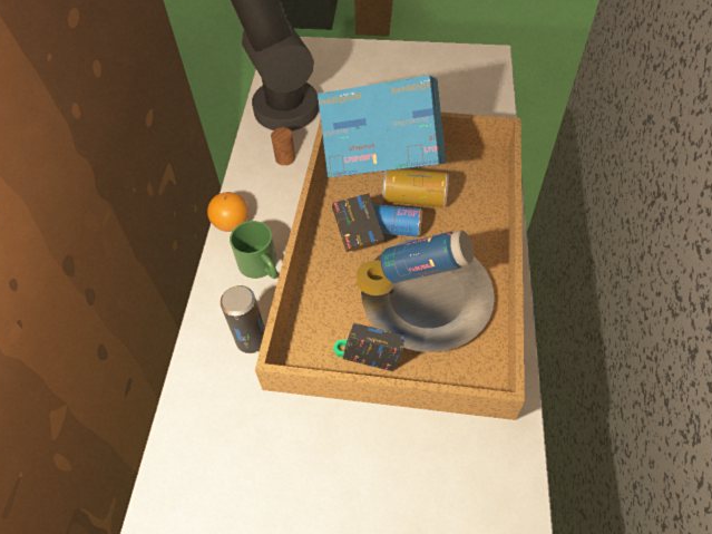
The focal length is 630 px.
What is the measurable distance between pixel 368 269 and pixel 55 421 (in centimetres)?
63.1

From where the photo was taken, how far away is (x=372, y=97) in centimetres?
110.0

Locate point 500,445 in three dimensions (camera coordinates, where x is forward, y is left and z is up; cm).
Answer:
(94.7, -21.9, -26.9)

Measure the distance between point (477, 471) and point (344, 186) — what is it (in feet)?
1.95

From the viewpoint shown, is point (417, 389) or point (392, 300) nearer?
point (417, 389)

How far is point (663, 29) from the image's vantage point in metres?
1.01

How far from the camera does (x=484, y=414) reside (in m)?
0.96

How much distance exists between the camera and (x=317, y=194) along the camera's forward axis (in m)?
1.23

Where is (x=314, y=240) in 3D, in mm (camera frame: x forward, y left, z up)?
(1171, 77, 50)

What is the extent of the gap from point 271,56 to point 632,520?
41.15 inches

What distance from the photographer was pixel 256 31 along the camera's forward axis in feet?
3.80

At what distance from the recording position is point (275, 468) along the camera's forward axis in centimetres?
94.1

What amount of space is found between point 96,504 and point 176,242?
663 mm

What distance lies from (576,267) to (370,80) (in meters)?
0.65

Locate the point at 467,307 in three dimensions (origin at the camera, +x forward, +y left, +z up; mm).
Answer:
(1073, -192, -69)

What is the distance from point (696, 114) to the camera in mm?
875

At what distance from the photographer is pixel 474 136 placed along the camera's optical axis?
127.9 cm

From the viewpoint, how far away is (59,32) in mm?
1079

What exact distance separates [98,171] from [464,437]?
859 mm
